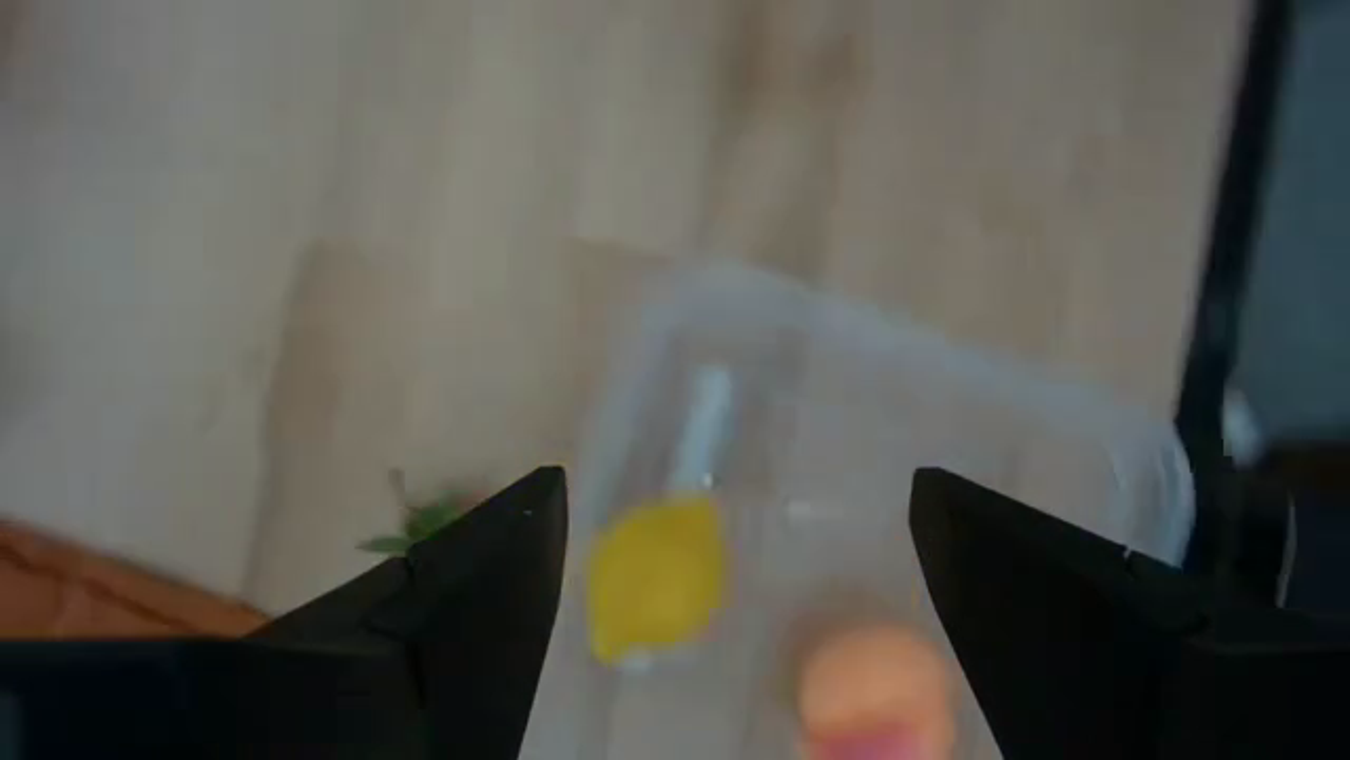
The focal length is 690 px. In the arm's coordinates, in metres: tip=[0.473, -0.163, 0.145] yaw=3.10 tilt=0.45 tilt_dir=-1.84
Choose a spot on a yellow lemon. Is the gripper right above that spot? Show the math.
Yellow lemon: at (657, 575)
Where the gripper would land: (666, 472)
Gap right in the picture ≈ -0.006 m
Gap up in the picture ≈ -0.030 m
Picture right, in the arm's axes = (cos(yaw), sin(yaw)) = (cos(3.10), sin(3.10)) = (-0.999, 0.042)
Picture up, in the arm's axes = (-sin(yaw), cos(yaw)) = (-0.042, -0.999)
Move = gap right * picture right + gap up * picture up = -0.006 * (-0.999, 0.042) + (-0.030) * (-0.042, -0.999) = (0.007, 0.030) m
Goal = tip + move = (0.473, -0.163) + (0.007, 0.030) = (0.480, -0.133) m
Distance to move = sqrt(0.007^2 + 0.030^2) = 0.031 m
Lined up (within 0.02 m)? 0.031 >= 0.02, so no
